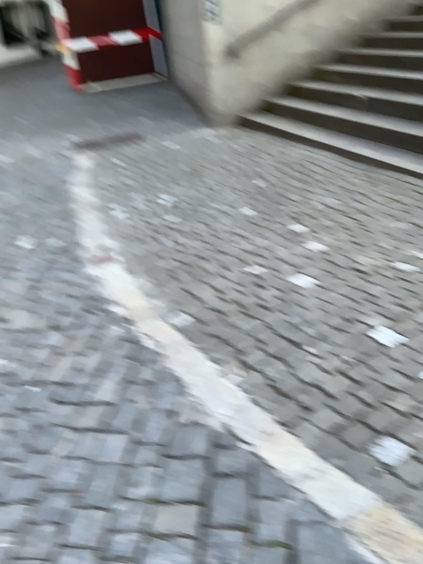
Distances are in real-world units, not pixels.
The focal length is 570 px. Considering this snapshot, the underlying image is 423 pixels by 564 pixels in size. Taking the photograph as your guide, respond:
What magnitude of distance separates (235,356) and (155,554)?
1000 millimetres

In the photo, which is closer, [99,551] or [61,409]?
[99,551]

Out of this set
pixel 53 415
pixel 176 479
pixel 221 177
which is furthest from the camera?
pixel 221 177

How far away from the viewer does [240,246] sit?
3536mm

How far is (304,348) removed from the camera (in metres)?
2.41

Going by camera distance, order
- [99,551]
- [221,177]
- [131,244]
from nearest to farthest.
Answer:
[99,551] < [131,244] < [221,177]

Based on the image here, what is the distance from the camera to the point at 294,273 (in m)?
3.07

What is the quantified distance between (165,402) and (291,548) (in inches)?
32.4

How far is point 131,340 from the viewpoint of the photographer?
108 inches

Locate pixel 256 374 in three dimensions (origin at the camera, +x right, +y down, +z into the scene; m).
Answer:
(0.18, 0.38, 2.34)

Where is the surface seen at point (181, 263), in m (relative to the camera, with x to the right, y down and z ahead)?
(-0.18, -0.12, 3.47)

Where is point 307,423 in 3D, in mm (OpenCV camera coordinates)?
(333, 489, 2012)

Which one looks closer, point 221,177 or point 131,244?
point 131,244

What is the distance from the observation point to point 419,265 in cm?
304

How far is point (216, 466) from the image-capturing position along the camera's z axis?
6.28 ft

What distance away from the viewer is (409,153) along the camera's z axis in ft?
15.9

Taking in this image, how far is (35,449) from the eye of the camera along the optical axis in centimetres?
210

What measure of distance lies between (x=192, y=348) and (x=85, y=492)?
863mm

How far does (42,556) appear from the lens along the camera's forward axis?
5.45 ft

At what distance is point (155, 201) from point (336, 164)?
5.16 ft

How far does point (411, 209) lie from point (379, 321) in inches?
60.5

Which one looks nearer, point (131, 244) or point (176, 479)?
point (176, 479)

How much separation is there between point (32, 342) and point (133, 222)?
5.04 feet
